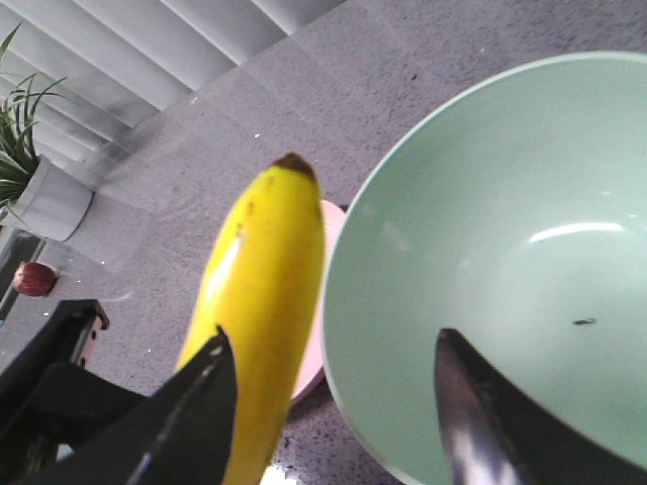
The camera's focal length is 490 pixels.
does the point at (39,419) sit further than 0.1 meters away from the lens yes
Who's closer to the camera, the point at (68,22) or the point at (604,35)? the point at (604,35)
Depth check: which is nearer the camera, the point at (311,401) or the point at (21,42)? the point at (311,401)
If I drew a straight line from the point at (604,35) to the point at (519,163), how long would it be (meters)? approx. 0.145 meters
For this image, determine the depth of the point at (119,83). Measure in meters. approx. 1.037 meters
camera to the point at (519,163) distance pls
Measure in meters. approx. 0.270 meters
